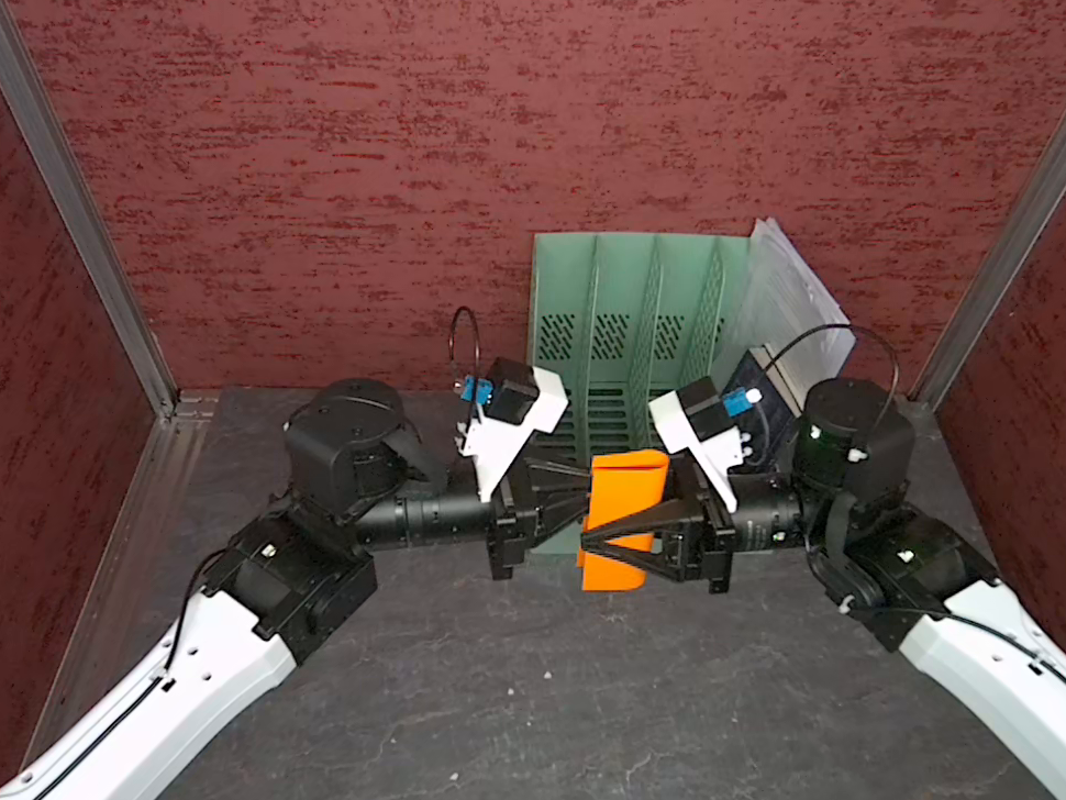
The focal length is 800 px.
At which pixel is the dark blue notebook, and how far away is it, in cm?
(747, 377), 104.1 cm
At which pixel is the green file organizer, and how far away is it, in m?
(632, 318), 1.148 m
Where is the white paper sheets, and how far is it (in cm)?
(790, 314), 98.5 cm
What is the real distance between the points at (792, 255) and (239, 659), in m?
0.815
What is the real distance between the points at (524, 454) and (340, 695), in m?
0.506
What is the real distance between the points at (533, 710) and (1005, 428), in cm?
75.3
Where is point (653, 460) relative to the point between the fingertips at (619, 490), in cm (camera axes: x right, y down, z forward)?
2.1, -2.1, -2.0
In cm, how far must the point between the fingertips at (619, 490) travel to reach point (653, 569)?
6.3
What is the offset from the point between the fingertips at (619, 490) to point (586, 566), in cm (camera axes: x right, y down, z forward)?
-2.2, 5.8, 2.3
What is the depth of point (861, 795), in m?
0.866
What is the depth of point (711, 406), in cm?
51.5
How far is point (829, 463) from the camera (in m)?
0.527
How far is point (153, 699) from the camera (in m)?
0.441
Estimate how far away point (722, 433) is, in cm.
53.0
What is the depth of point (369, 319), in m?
1.163
